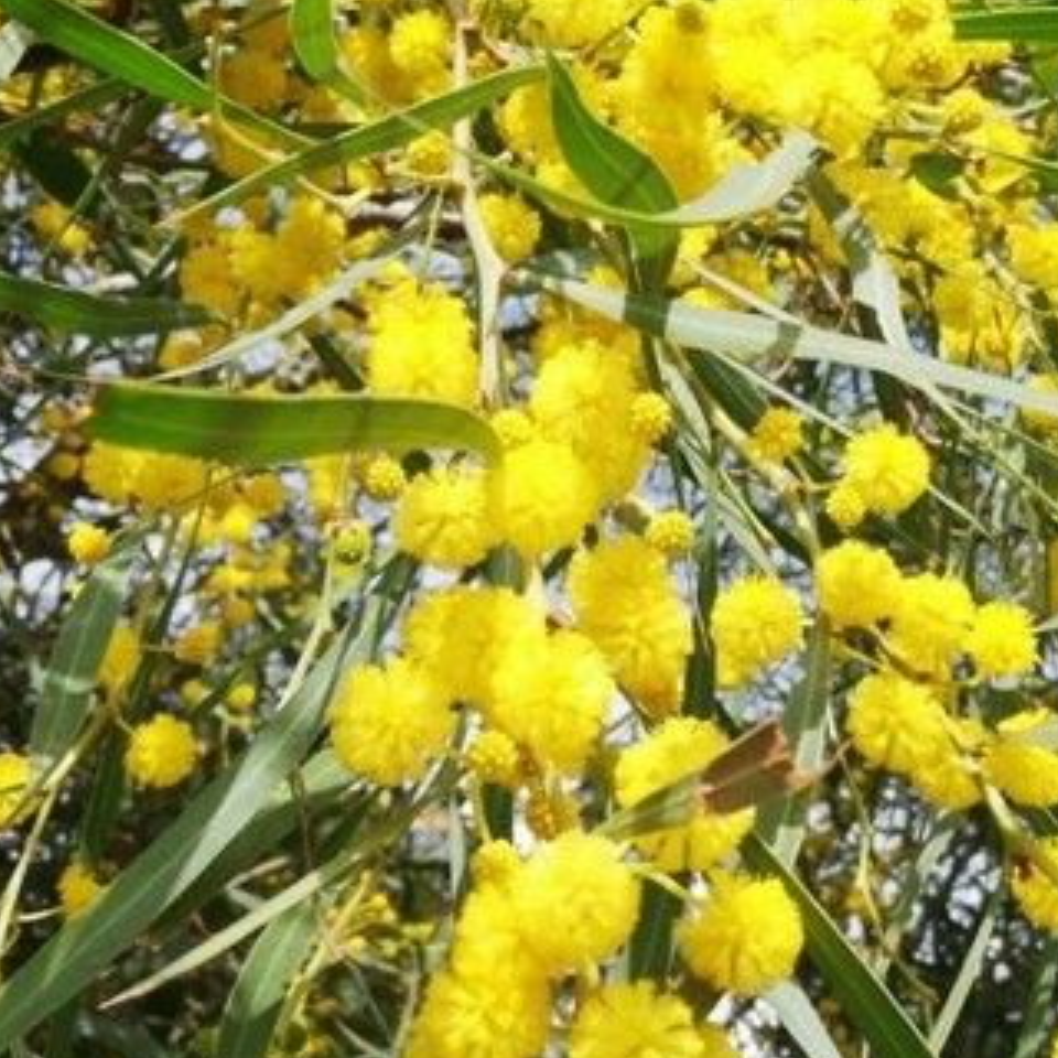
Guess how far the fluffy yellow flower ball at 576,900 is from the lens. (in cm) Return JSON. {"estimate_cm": 31.9}
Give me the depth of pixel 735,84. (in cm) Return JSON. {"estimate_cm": 37.1}
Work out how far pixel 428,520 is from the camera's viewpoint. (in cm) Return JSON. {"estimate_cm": 33.7}
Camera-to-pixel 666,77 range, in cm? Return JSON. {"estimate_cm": 37.2}
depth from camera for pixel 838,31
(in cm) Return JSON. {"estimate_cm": 38.1}
